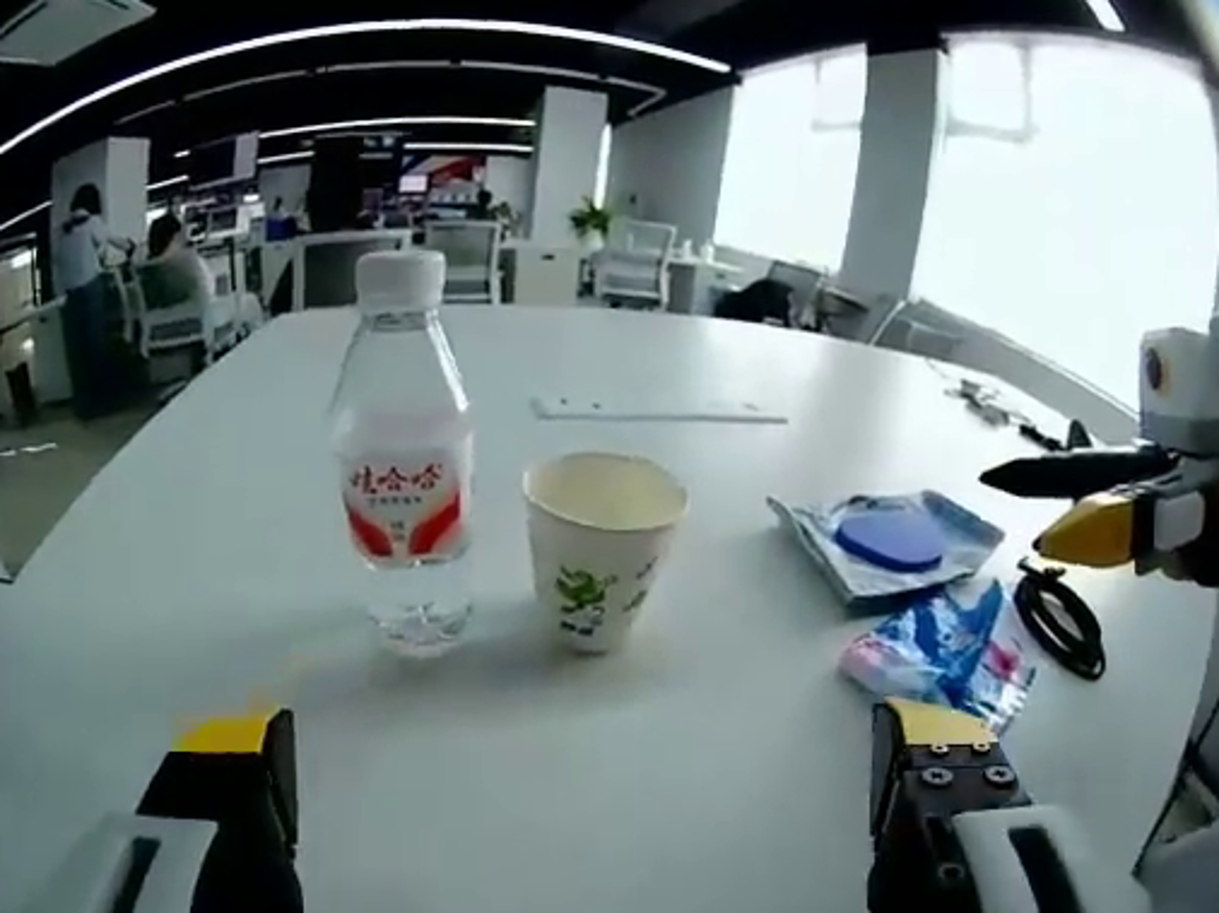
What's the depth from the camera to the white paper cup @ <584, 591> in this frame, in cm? 21.8
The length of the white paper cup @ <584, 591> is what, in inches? 3.6
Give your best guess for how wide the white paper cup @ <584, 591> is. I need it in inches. 2.3
